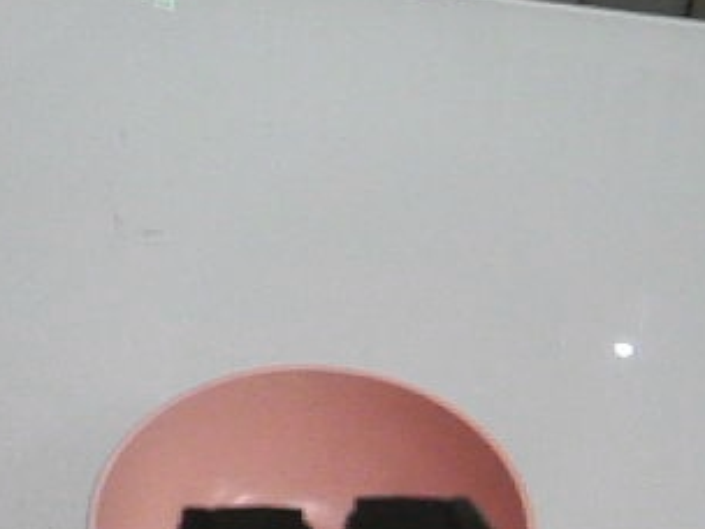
farther from viewpoint the spot at (397, 358) vs the spot at (279, 35):
the spot at (279, 35)
closest to lens, the spot at (444, 26) or the spot at (678, 128):
the spot at (678, 128)
the spot at (193, 98) observed depth:
70.7cm
the spot at (520, 502) depth:
35.7cm
